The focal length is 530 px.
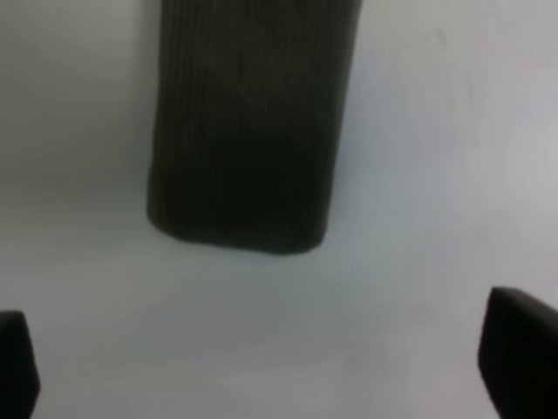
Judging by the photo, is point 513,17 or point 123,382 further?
point 123,382

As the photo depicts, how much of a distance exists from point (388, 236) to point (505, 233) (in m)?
0.040

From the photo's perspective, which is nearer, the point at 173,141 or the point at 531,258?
the point at 173,141

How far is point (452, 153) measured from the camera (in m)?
0.178

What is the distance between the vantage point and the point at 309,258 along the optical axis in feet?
0.623

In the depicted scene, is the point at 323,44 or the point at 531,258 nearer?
the point at 323,44

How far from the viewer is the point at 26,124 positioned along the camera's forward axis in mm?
173

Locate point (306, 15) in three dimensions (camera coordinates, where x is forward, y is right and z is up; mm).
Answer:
(147, 6, 56)

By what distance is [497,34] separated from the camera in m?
0.166

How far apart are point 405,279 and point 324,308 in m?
0.031

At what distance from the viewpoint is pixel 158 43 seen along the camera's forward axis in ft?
0.543

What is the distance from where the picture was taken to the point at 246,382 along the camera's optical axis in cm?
20.7

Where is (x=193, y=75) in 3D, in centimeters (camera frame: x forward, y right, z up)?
(15.1, -2.6, 4.1)

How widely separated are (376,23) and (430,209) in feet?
0.210

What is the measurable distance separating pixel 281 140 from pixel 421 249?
0.068 m

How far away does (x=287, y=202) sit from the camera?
16.3 cm

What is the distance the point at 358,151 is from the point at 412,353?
0.266 feet

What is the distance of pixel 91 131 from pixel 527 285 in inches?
6.30

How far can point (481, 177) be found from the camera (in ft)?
0.594

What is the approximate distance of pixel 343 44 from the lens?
15.2 centimetres

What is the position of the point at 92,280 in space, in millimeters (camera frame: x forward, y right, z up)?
(192, -68, -21)
